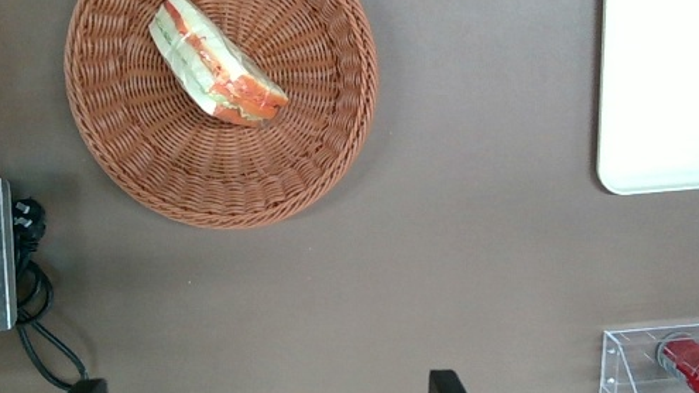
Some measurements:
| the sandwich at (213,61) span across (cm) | 5.7 |
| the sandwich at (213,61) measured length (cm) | 14.7 |
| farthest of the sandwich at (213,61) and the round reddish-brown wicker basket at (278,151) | round reddish-brown wicker basket |
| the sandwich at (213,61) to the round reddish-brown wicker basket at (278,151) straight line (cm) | 14.0 |
